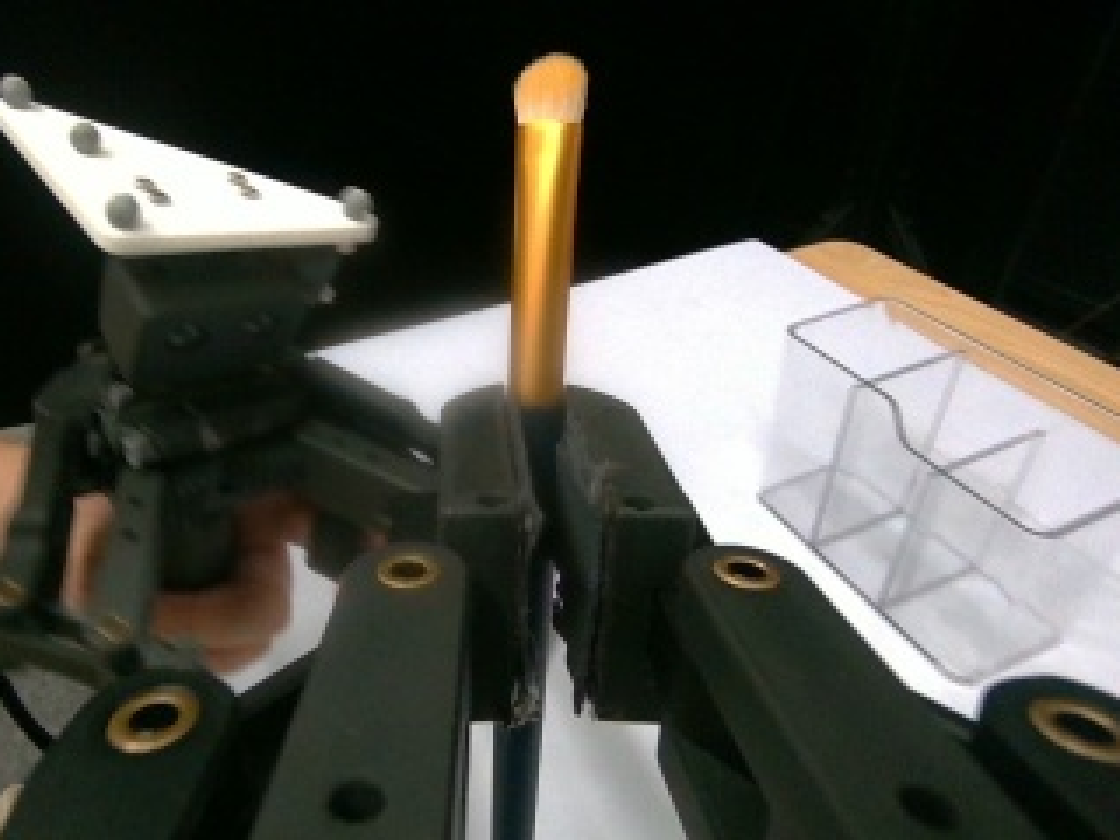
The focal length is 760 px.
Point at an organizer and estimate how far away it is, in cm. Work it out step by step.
Location: (960, 481)
Opposite edges: (866, 597), (1005, 358)
Size in pixels = sqrt((1005 - 866)^2 + (597 - 358)^2) = 276 px
Real size ≈ 11.4 cm
Depth = focal length * real size / size in pixels = 760 * 11.4 / 276 = 31.4 cm
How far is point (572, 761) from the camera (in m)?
0.293
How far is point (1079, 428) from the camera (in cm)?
28.3
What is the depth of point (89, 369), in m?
0.192
